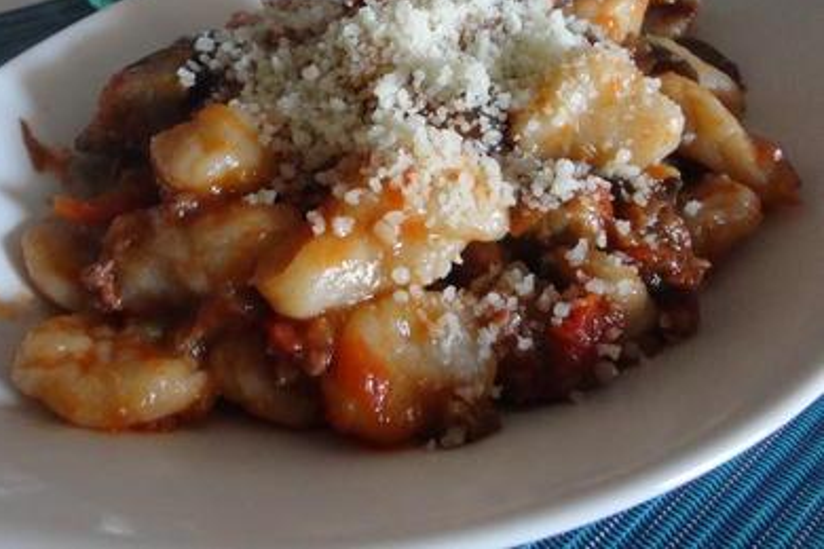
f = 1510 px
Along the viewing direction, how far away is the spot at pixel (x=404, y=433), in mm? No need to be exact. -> The camera sees the spot at pixel (x=404, y=433) at a depth of 300 mm.
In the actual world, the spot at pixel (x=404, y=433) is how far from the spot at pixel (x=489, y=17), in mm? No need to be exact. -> Taking depth into account, the spot at pixel (x=404, y=433) and the spot at pixel (x=489, y=17) are 100 mm apart.
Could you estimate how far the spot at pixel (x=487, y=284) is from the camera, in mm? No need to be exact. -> From the lens, the spot at pixel (x=487, y=284) is about 316 mm away.
